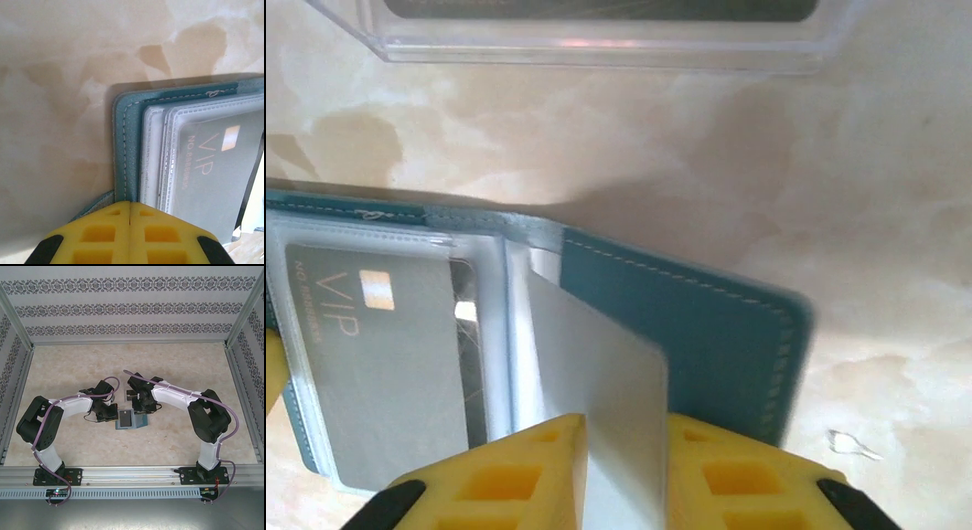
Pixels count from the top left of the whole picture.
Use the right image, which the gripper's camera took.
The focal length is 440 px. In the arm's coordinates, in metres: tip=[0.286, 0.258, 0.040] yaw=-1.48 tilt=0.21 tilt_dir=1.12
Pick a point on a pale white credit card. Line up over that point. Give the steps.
Pale white credit card: pixel (607, 387)
Going straight down, the gripper lands at: (621, 433)
Error right in the image ≈ -0.003 m
Error up in the image ≈ 0.013 m
Image right, in the arm's axes = (cos(yaw), sin(yaw)) = (cos(-1.48), sin(-1.48)) = (0.091, -0.996)
Image up, in the arm's axes = (-sin(yaw), cos(yaw)) = (0.996, 0.091)
Move = error right × image right + error up × image up = -0.003 × (0.091, -0.996) + 0.013 × (0.996, 0.091) = (0.013, 0.004) m
Target = tip + move = (0.286, 0.258) + (0.013, 0.004) = (0.299, 0.262) m
Length of the move = √(0.013² + 0.004²) = 0.014 m
Lined up before the move (within 0.02 m)? 0.014 < 0.02, so yes
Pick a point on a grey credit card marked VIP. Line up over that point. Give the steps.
Grey credit card marked VIP: pixel (371, 353)
Going straight down, the gripper lands at: (621, 433)
Error right in the image ≈ -0.076 m
Error up in the image ≈ 0.002 m
Image right, in the arm's axes = (cos(yaw), sin(yaw)) = (cos(-1.48), sin(-1.48)) = (0.091, -0.996)
Image up, in the arm's axes = (-sin(yaw), cos(yaw)) = (0.996, 0.091)
Move = error right × image right + error up × image up = -0.076 × (0.091, -0.996) + 0.002 × (0.996, 0.091) = (-0.005, 0.076) m
Target = tip + move = (0.286, 0.258) + (-0.005, 0.076) = (0.281, 0.334) m
Length of the move = √((-0.005)² + 0.076²) = 0.076 m
Lined up before the move (within 0.02 m)? 0.076 ≥ 0.02, so no
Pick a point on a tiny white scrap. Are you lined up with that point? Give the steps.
Tiny white scrap: pixel (850, 445)
Going straight down, the gripper lands at: (621, 433)
Error right in the image ≈ 0.060 m
Error up in the image ≈ -0.024 m
Image right, in the arm's axes = (cos(yaw), sin(yaw)) = (cos(-1.48), sin(-1.48)) = (0.091, -0.996)
Image up, in the arm's axes = (-sin(yaw), cos(yaw)) = (0.996, 0.091)
Move = error right × image right + error up × image up = 0.060 × (0.091, -0.996) + (-0.024) × (0.996, 0.091) = (-0.018, -0.062) m
Target = tip + move = (0.286, 0.258) + (-0.018, -0.062) = (0.268, 0.196) m
Length of the move = √((-0.018)² + (-0.062)²) = 0.065 m
Lined up (within 0.02 m)? 0.065 ≥ 0.02, so no
